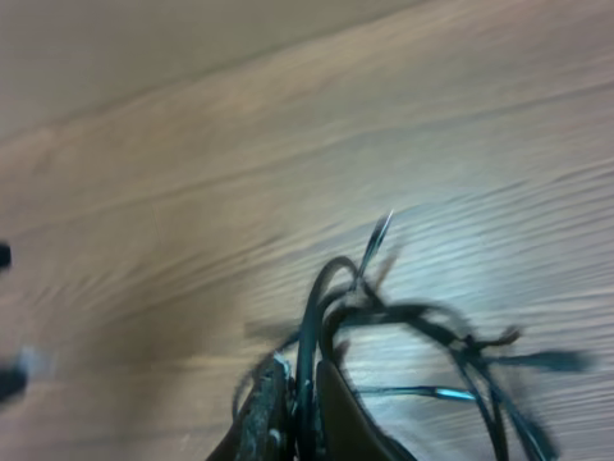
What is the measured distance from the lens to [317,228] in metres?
0.471

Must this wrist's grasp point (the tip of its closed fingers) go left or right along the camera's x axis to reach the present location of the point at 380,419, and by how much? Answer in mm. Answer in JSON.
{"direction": "right", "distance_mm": 71}

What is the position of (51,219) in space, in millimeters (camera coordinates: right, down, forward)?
(-359, -15, 583)

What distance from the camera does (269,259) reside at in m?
0.478

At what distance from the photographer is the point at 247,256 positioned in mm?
486

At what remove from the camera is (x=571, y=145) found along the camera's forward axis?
419 millimetres

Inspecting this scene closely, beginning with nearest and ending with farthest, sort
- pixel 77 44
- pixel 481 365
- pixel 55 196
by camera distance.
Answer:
pixel 481 365 → pixel 77 44 → pixel 55 196

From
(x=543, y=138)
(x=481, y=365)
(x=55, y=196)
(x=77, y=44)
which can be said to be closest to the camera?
(x=481, y=365)

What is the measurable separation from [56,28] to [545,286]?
59.9 cm

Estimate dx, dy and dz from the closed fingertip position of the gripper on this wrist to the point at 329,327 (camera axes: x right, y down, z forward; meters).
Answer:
(0.023, 0.068, 0.344)

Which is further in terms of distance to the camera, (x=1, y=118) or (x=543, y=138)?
(x=1, y=118)

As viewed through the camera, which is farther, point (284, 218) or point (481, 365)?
point (284, 218)

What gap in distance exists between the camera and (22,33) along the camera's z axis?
478 mm

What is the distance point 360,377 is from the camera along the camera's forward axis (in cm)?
41.8

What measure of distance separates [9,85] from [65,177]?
0.443ft

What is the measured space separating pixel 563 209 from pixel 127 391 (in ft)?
1.687

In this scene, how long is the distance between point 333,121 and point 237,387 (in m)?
0.324

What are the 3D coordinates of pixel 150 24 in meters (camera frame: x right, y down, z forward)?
(-0.187, -0.244, 0.491)

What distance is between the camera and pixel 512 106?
44.5 centimetres

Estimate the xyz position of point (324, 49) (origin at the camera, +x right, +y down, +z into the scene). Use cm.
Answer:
(2.2, -23.2, 53.0)

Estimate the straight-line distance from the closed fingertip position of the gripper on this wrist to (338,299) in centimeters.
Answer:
35.3

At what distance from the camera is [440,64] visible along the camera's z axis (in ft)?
1.577

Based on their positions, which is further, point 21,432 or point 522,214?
point 21,432

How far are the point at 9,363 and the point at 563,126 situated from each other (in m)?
0.722

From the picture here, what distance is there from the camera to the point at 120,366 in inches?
19.48

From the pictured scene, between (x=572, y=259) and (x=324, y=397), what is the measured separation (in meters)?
0.406

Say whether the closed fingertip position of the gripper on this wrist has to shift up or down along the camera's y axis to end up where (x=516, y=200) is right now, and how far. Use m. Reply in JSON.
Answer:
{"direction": "up", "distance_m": 0.065}
